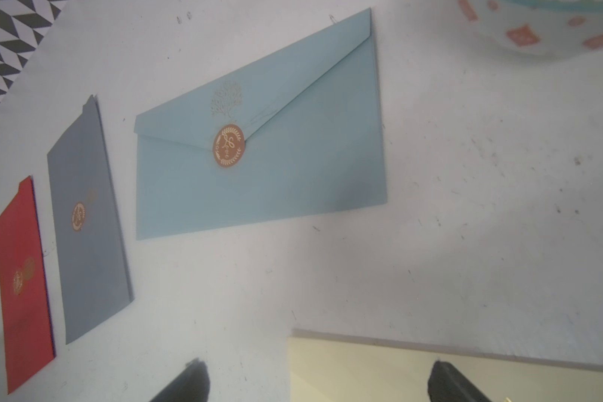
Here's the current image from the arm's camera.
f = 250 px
Question: the 3d offset from hand to the round gold seal sticker located at x=229, y=144 in hand frame
Use m. Tell me briefly.
Answer: 0.056 metres left, 0.058 metres up and 0.126 metres forward.

Question: If the hand keeps moving straight where it points, how far until the fingertips are level with the round orange seal located at x=79, y=210, in m? Tell me briefly.
Answer: Around 0.182 metres forward.

Question: What is the current distance between the fingertips and the light blue envelope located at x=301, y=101, in m? Tell me briefly.
Answer: 0.143 metres in a straight line.

Question: In which direction and by how much should the end effector translate sideways to align with the round orange seal located at x=79, y=210, in m? Tell me briefly.
Answer: About 0.242 metres left, I think.

